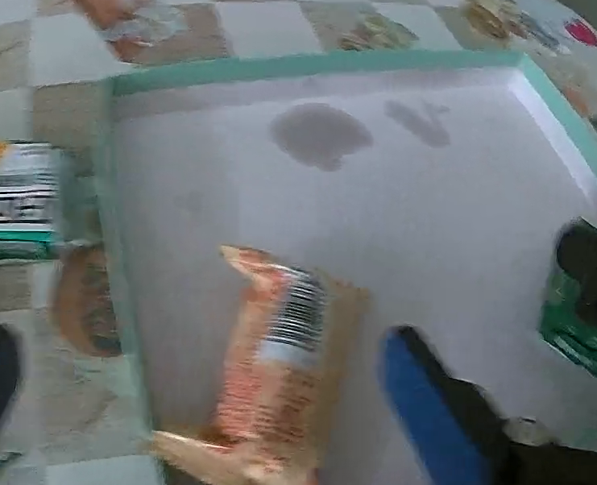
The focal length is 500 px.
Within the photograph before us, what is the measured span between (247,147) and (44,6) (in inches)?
7.03

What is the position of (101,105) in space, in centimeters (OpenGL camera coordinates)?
(-8.9, 6.2, -20.7)

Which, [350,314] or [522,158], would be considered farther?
[522,158]

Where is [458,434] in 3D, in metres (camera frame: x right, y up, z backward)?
(0.031, -0.036, -0.086)

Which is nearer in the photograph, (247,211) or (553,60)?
(247,211)

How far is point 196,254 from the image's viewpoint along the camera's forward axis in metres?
0.21

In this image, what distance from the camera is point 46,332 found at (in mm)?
180

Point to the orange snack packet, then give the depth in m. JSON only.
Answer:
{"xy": [282, 381], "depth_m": 0.150}

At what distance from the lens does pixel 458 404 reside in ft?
0.30

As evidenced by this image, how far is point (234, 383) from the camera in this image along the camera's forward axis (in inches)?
6.02

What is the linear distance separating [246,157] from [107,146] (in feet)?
0.23

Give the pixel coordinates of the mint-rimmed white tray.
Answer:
(113, 159)

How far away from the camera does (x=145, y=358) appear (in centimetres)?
18.5

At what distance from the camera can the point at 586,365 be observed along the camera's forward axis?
218mm

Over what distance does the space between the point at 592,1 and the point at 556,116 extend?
989mm

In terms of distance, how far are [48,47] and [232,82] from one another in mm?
119

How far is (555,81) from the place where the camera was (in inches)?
14.01

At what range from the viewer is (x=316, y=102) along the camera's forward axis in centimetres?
27.8
